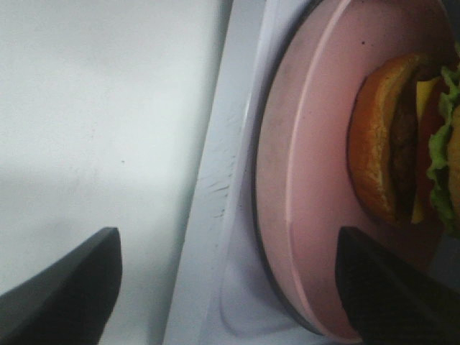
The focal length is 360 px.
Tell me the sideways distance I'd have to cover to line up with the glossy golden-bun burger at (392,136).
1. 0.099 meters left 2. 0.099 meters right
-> 2.
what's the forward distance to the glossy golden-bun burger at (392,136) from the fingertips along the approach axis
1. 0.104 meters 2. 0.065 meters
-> 1.
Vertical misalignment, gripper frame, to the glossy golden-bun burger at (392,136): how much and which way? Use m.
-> 0.007 meters up.
